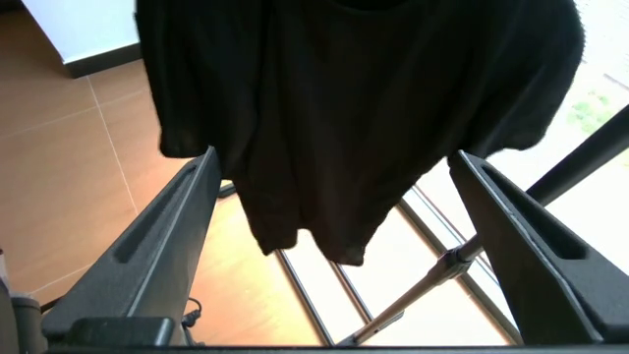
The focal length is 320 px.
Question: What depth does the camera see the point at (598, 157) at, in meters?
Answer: 0.214m

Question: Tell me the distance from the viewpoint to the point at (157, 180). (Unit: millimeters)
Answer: 1418mm

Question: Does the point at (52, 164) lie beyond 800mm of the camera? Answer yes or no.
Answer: Yes

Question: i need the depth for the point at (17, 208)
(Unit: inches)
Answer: 51.6in

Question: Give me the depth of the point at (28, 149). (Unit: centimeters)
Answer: 147.3cm

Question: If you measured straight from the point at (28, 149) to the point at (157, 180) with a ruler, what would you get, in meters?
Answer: 0.656m

